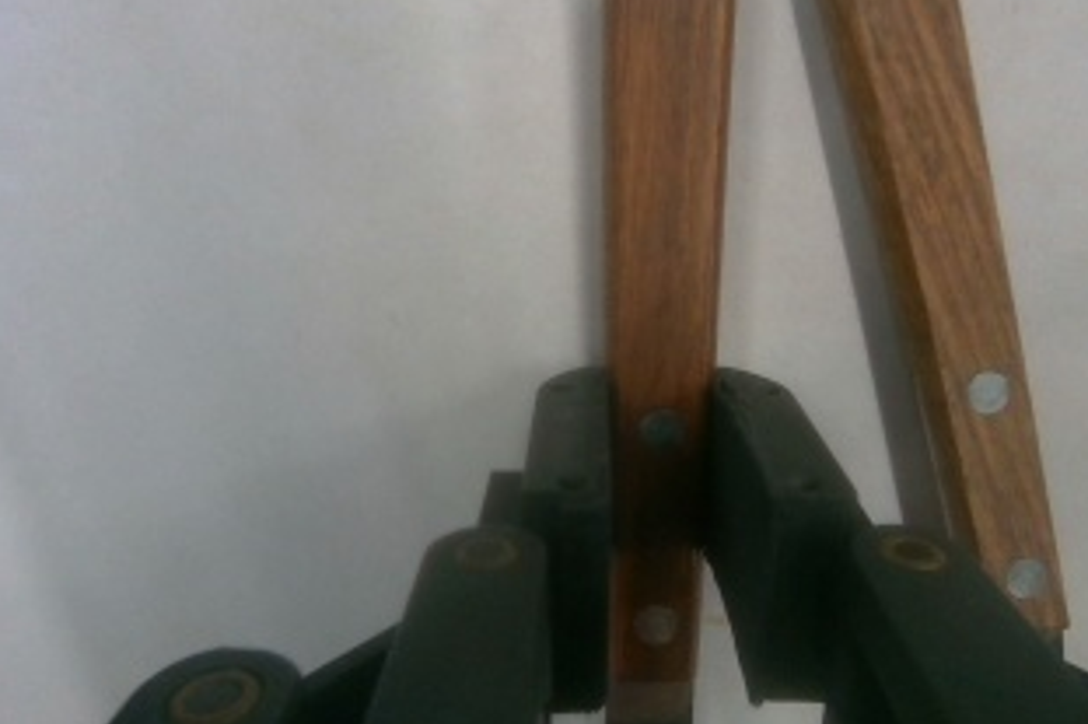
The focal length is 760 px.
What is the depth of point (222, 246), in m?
0.104
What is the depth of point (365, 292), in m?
0.106
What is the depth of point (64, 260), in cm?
10.3
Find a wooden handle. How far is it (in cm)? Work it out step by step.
Position in the image: (886, 1)
Opposite edges: (900, 303), (1007, 282)
Span in pixels = √((1007 - 900)² + (303 - 282)²) = 109 px
Real span ≈ 1.4 cm
Distance from the camera = focal length × real span / span in pixels = 760 × 1.4 / 109 = 9.8 cm
